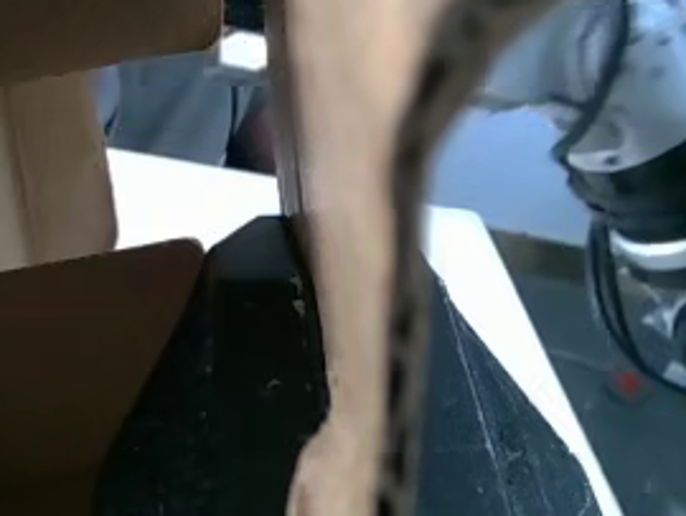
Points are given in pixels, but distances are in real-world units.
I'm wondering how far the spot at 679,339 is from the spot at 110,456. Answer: 39.4 centimeters
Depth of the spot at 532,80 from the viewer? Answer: 36.9 centimeters
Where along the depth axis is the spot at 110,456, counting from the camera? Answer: 6.7 centimeters
